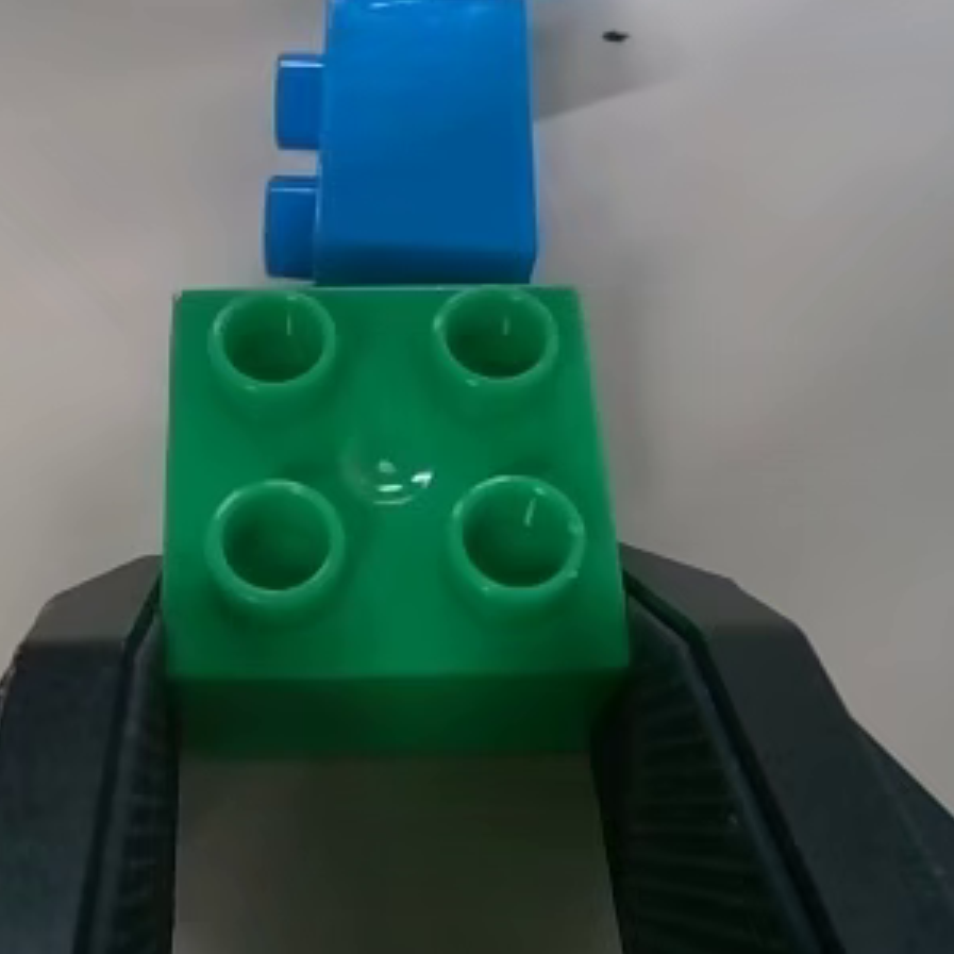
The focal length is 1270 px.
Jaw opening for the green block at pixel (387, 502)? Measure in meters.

0.030 m.

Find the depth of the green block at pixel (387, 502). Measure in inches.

3.3 in.

